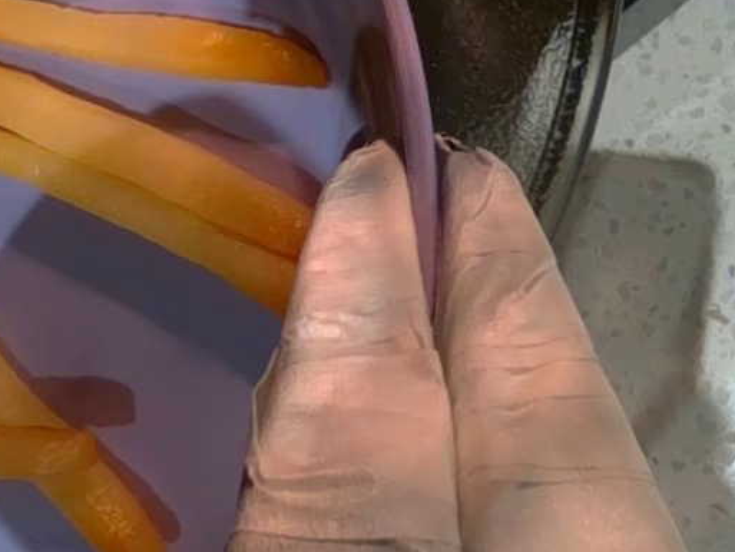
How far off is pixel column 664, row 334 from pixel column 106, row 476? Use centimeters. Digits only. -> 12.5
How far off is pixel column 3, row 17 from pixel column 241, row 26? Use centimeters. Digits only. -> 4.2
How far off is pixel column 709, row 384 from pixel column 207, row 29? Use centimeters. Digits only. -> 13.5
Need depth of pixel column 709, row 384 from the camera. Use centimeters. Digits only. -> 20.7
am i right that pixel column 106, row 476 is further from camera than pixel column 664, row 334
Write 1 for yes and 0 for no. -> 0
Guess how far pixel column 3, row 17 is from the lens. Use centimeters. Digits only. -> 14.9
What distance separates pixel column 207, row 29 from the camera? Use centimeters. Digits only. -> 14.1
